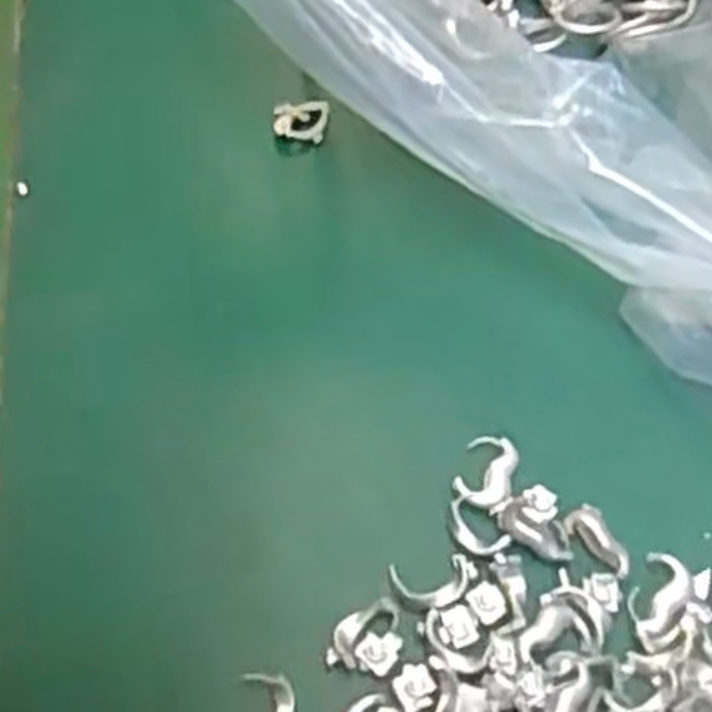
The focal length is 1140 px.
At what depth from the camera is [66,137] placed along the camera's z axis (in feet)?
1.152

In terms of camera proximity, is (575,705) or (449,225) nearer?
(575,705)

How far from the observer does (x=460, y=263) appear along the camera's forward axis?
330 millimetres

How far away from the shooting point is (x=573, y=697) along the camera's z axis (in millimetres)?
271

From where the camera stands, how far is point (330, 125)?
0.343 metres

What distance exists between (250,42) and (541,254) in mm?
116

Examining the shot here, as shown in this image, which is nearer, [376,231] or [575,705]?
[575,705]

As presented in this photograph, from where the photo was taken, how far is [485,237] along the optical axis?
1.080 feet

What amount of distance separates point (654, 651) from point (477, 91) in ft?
0.460

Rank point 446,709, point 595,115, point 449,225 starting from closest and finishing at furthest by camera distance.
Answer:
point 446,709, point 595,115, point 449,225

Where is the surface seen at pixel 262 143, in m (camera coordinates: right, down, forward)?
(-0.029, -0.065, 0.347)

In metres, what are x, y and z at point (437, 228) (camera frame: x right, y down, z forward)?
(0.024, -0.038, 0.333)

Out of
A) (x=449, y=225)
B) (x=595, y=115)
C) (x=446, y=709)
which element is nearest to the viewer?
(x=446, y=709)

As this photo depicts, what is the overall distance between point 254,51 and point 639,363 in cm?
15.3

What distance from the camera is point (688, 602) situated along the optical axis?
0.922ft

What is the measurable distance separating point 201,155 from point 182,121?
13 mm

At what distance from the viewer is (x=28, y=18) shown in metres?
0.362

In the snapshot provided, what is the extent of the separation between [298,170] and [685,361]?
0.128 m

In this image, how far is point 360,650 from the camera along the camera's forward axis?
27.6 centimetres

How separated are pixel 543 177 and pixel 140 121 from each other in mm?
139

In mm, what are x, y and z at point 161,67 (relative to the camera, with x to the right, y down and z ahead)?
(-62, -91, 356)

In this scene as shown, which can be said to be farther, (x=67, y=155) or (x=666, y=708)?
(x=67, y=155)

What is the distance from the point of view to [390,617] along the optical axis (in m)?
0.278
